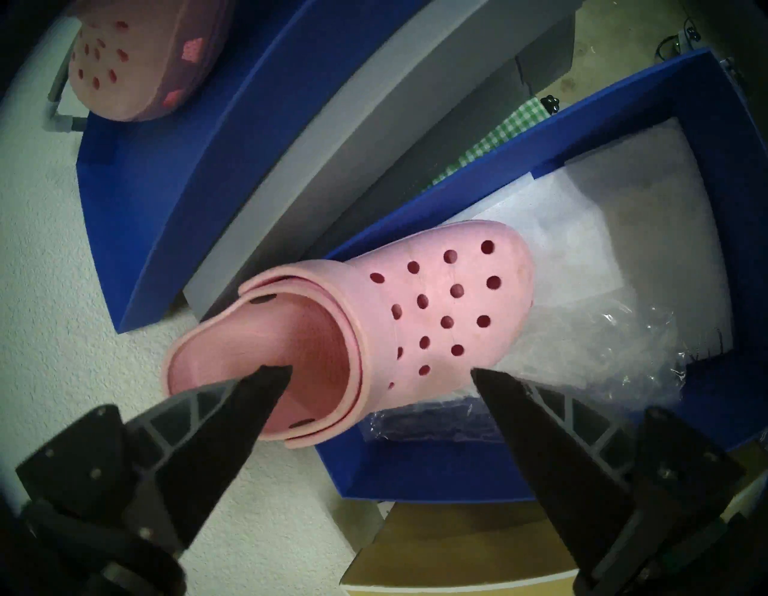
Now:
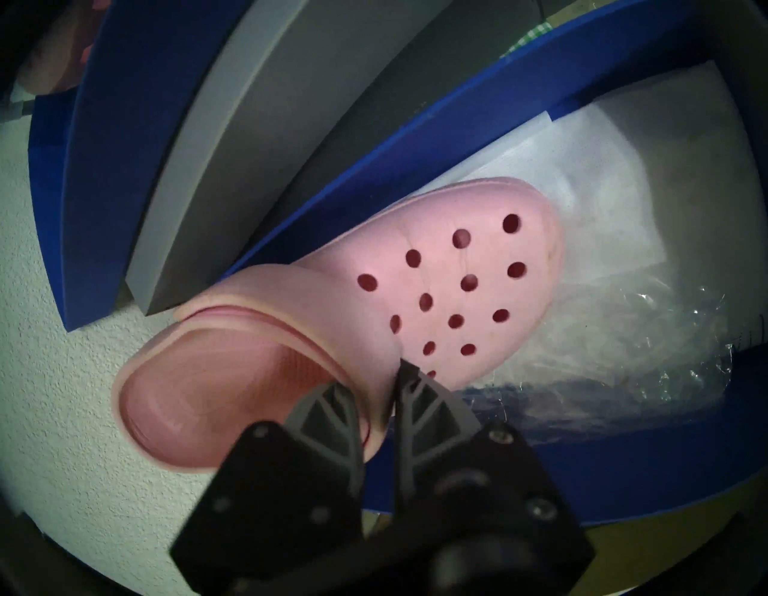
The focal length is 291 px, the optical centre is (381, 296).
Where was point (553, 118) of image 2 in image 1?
[535, 177]
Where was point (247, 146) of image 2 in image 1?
[313, 197]
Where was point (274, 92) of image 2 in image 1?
[337, 164]
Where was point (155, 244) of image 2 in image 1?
[224, 261]
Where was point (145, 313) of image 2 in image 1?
[201, 318]
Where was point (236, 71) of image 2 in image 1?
[314, 148]
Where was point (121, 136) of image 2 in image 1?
[223, 180]
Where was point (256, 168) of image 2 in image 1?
[314, 211]
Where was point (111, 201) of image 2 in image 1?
[199, 224]
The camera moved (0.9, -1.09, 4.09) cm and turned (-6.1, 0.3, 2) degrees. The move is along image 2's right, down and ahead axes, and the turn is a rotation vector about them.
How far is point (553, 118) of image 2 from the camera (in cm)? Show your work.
In image 1: (535, 177)
Lens distortion: too large to triangulate
Estimated depth ≈ 12.5 cm
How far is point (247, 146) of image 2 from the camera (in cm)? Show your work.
In image 1: (313, 197)
Lens distortion: too large to triangulate
Estimated depth ≈ 9.1 cm
